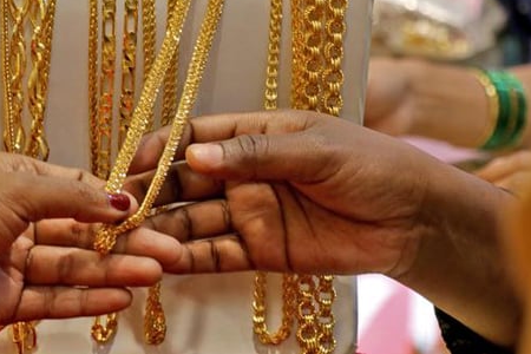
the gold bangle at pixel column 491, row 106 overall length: 60 mm
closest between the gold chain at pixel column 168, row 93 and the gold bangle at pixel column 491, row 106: the gold chain
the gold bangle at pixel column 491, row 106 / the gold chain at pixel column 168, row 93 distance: 540 mm
